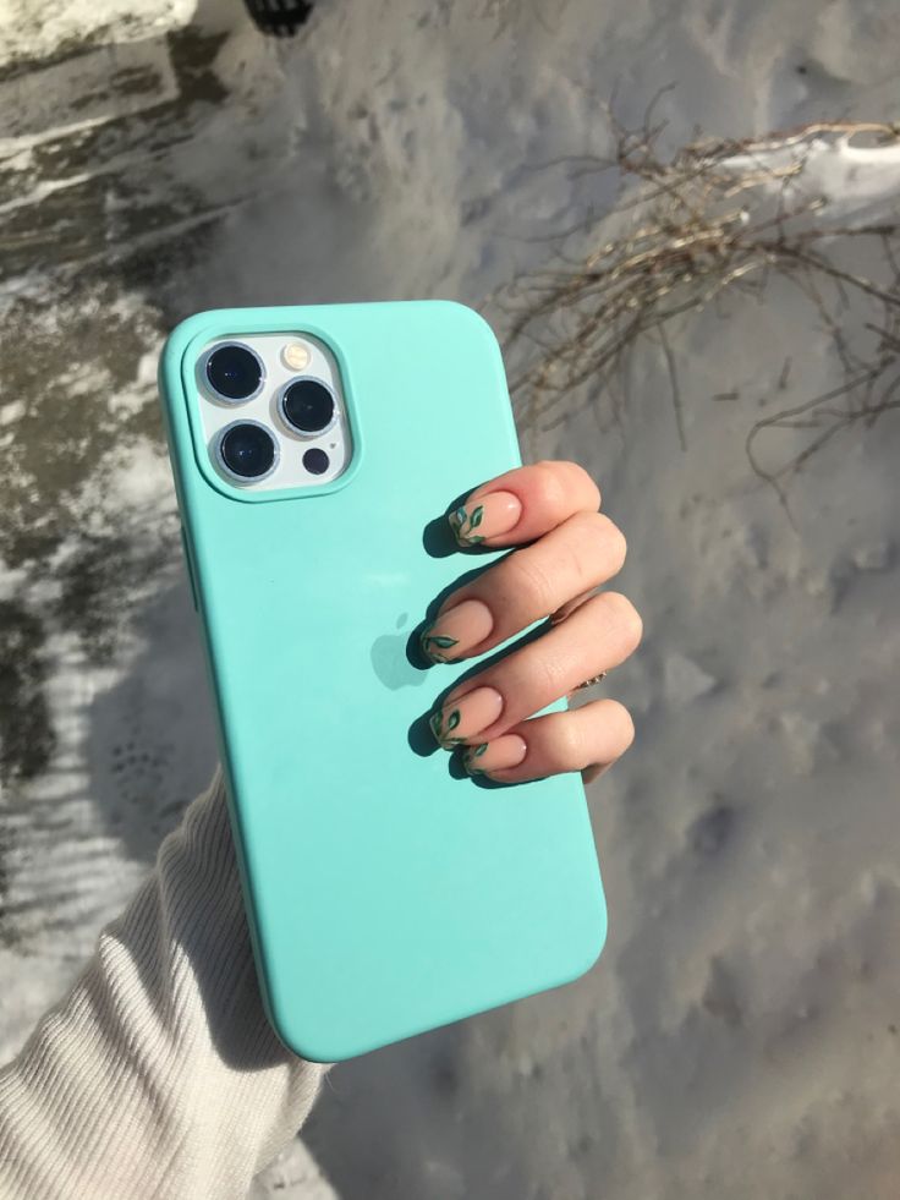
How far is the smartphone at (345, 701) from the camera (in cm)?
21.8
